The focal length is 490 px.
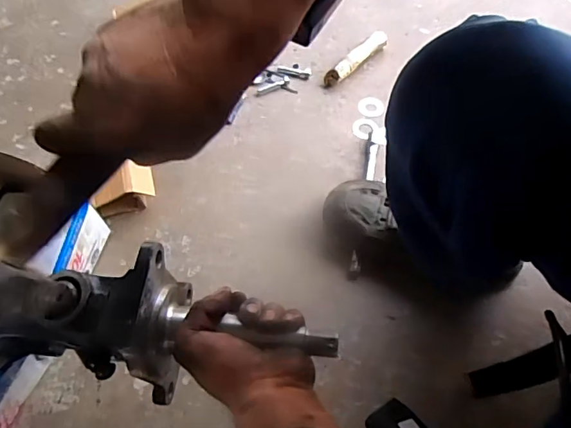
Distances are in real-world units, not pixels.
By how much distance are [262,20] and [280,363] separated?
23.0cm

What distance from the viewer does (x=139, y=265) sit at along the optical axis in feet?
1.21

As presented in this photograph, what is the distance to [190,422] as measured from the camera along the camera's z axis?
0.57m

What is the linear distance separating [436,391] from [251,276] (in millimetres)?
272

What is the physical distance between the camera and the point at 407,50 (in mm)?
962

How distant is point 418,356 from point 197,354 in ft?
1.16

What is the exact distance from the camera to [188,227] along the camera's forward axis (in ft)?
2.32

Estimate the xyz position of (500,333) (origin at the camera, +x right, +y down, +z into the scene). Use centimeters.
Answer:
(27.3, 15.1, 62.5)

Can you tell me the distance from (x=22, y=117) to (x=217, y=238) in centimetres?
40.7

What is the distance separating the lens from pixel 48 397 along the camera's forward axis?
1.925 feet

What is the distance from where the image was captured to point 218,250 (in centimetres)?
68.7

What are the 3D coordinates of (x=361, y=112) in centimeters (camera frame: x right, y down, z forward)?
(12.9, -17.2, 83.3)

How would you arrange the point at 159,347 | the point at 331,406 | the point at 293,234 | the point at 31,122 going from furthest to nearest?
1. the point at 31,122
2. the point at 293,234
3. the point at 331,406
4. the point at 159,347

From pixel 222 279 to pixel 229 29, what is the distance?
0.46m

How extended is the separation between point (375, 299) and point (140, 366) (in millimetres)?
358

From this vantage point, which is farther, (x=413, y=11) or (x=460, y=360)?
(x=413, y=11)

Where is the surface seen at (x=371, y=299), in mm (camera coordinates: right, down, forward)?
(115, 113, 653)

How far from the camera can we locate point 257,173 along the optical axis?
753mm

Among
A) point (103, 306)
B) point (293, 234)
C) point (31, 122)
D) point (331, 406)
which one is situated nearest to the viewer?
point (103, 306)

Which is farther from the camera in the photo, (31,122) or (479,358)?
(31,122)

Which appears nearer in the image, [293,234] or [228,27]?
[228,27]

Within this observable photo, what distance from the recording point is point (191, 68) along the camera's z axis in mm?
263

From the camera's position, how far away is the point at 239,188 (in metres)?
0.74
